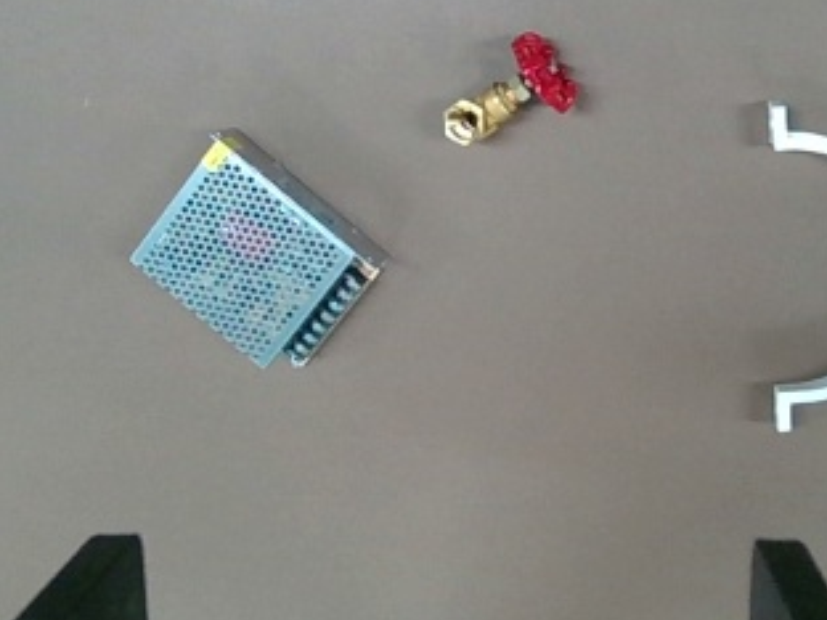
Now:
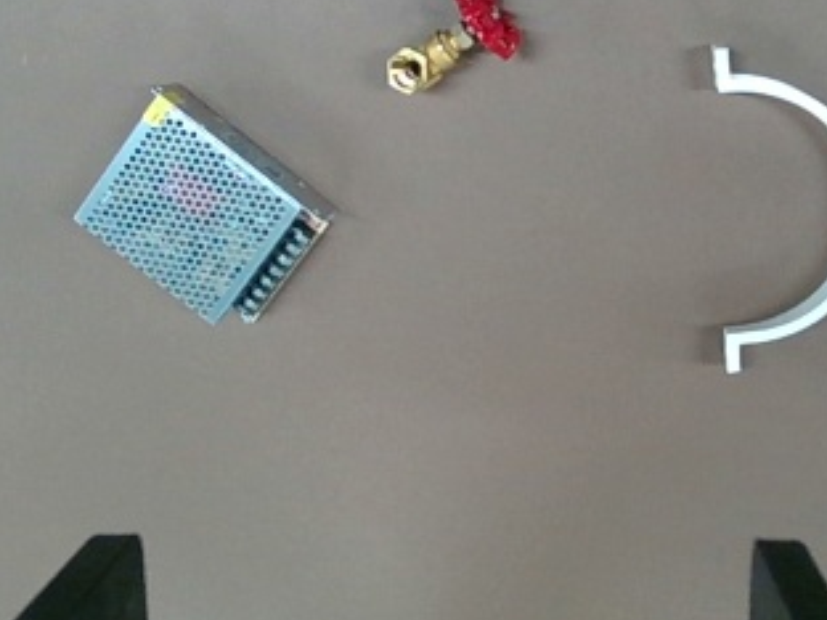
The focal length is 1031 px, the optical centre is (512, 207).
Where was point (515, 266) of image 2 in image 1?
[565, 318]
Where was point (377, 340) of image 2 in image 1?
[425, 388]
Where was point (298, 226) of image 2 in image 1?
[350, 273]
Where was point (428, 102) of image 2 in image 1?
[483, 152]
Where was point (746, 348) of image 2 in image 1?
[797, 407]
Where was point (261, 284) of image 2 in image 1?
[311, 330]
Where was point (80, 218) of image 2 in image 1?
[136, 259]
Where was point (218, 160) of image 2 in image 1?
[274, 206]
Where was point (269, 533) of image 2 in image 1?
[310, 579]
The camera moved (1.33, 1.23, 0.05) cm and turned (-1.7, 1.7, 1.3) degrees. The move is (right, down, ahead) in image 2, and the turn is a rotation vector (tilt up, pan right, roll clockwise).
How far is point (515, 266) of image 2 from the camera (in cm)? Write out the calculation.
Same point in image 1: (565, 318)
Lens distortion: small
Without the rotation = (565, 318) rotated by (1.7, -1.7, -1.3) degrees = (536, 286)
Parallax in x = 536 − 515 = 21 px
Pixels from centre = 536 − 512 = 24 px
Depth = (focal length × move right − pixels from centre × move ahead) / parallax = (1031 × 1.33 − 24 × 0.05) / 21 = (1371.23 − 1.2) / 21 = 1370.03 / 21 = 65.2 cm
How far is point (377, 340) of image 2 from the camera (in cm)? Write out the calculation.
Same point in image 1: (425, 388)
Lens distortion: small
Without the rotation = (425, 388) rotated by (1.7, -1.7, -1.3) degrees = (398, 359)
Parallax in x = 398 − 377 = 21 px
Pixels from centre = 398 − 512 = -114 px
Depth = (focal length × move right − pixels from centre × move ahead) / parallax = (1031 × 1.33 − (-114) × 0.05) / 21 = (1371.23 − (-5.7)) / 21 = 1376.93 / 21 = 65.6 cm
